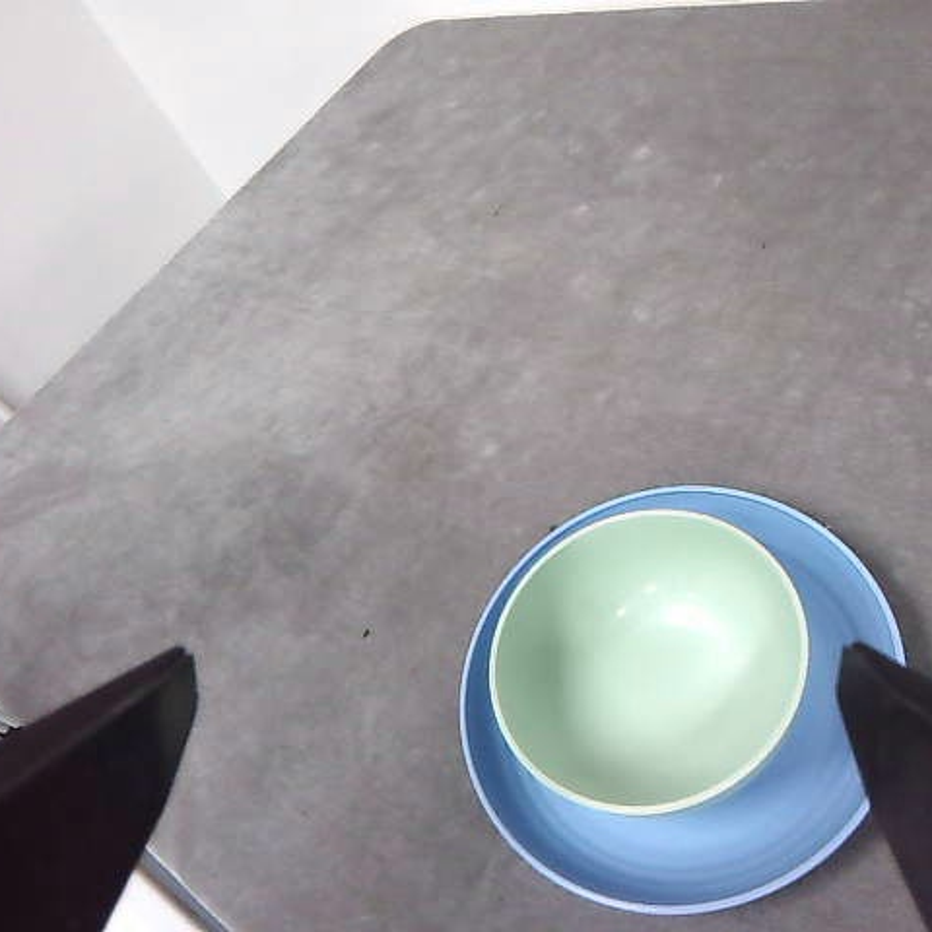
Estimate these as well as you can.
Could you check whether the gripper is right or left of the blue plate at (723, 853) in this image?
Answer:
Left.
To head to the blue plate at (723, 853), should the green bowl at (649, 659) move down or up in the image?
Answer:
Down.
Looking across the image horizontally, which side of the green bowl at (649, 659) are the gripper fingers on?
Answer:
Left.
